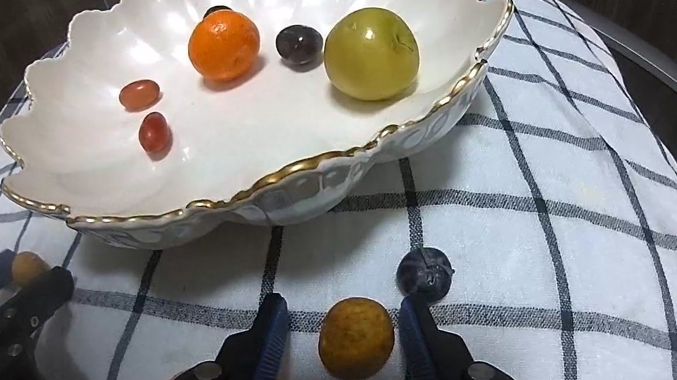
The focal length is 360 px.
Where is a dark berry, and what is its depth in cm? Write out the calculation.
Position in the image: (425, 274)
Edge pixels: (399, 263), (451, 284)
Apparent size = √((451 − 399)² + (284 − 263)²) = 56 px
Real size ≈ 2.1 cm
Depth = focal length × real size ÷ apparent size = 360 × 2.1 ÷ 56 = 13.5 cm
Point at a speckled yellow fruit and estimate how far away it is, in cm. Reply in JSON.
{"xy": [356, 339], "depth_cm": 10.8}
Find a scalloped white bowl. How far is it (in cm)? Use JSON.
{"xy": [114, 65], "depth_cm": 21.6}
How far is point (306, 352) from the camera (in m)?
0.127
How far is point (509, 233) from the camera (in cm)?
14.4
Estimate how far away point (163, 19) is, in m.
0.238
